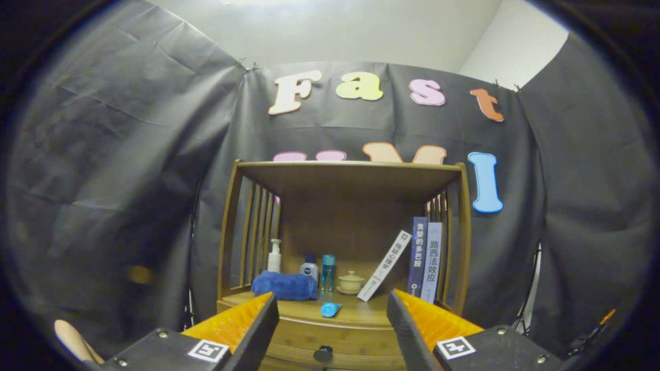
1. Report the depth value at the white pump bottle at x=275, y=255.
26.2 inches
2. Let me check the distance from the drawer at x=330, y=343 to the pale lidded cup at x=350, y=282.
10.8 inches
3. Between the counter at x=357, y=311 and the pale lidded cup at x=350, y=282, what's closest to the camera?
the counter
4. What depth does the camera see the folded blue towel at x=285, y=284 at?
19.2 inches
